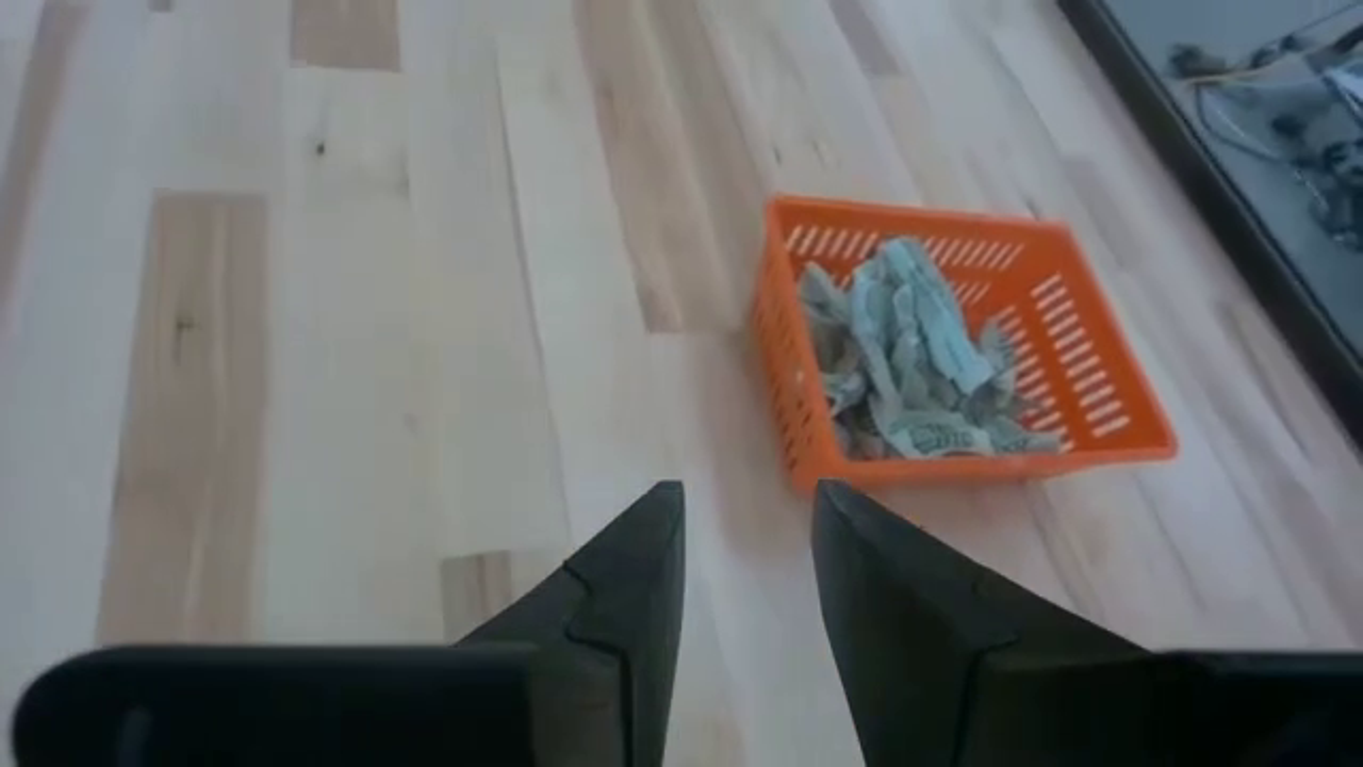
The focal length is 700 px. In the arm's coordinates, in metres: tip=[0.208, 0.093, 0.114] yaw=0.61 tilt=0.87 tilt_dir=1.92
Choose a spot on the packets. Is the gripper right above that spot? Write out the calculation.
Packets: pixel (906, 352)
Spot straight below the gripper: (596, 628)
Offset right in the picture: about 0.101 m
Offset up in the picture: about 0.094 m
Picture right, in the arm's axes = (cos(yaw), sin(yaw)) = (cos(0.61), sin(0.61)) = (0.820, 0.573)
Picture up, in the arm's axes = (-sin(yaw), cos(yaw)) = (-0.573, 0.820)
Move = offset right * picture right + offset up * picture up = 0.101 * (0.820, 0.573) + 0.094 * (-0.573, 0.820) = (0.029, 0.135) m
New position = tip + move = (0.208, 0.093) + (0.029, 0.135) = (0.237, 0.228) m
Distance to move = sqrt(0.029^2 + 0.135^2) = 0.138 m
Lined up (within 0.02 m)? 0.138 >= 0.02, so no
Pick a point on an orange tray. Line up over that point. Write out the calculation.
Orange tray: pixel (1108, 405)
Spot straight below the gripper: (596, 628)
Offset right in the picture: about 0.200 m
Offset up in the picture: about 0.089 m
Picture right, in the arm's axes = (cos(yaw), sin(yaw)) = (cos(0.61), sin(0.61)) = (0.820, 0.573)
Picture up, in the arm's axes = (-sin(yaw), cos(yaw)) = (-0.573, 0.820)
Move = offset right * picture right + offset up * picture up = 0.200 * (0.820, 0.573) + 0.089 * (-0.573, 0.820) = (0.113, 0.188) m
New position = tip + move = (0.208, 0.093) + (0.113, 0.188) = (0.321, 0.281) m
Distance to move = sqrt(0.113^2 + 0.188^2) = 0.219 m
Lined up before moving (within 0.02 m)? 0.219 >= 0.02, so no
